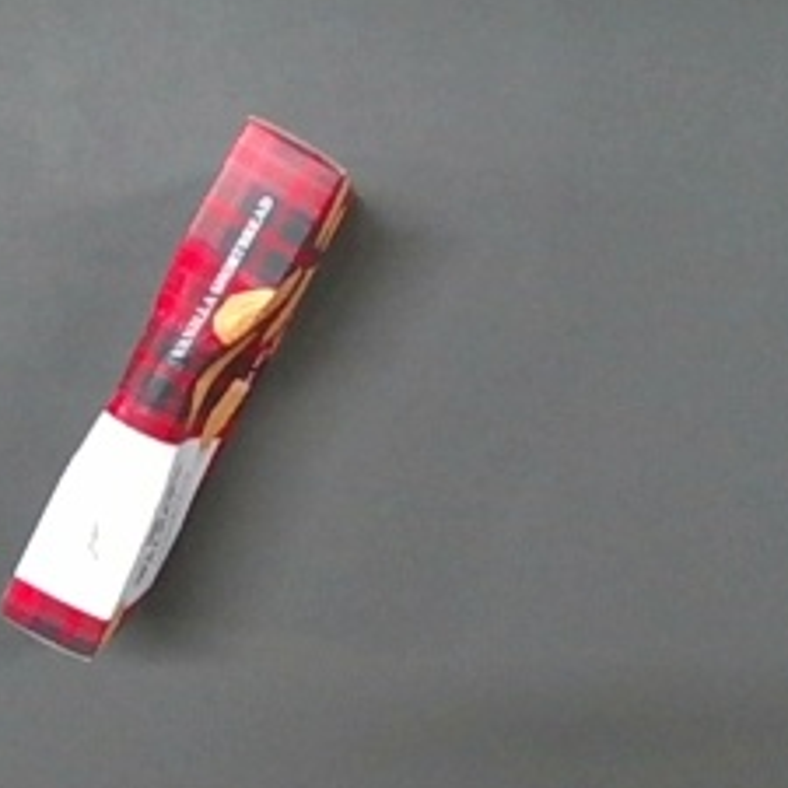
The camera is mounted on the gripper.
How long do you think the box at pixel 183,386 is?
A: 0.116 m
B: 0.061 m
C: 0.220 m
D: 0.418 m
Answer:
C
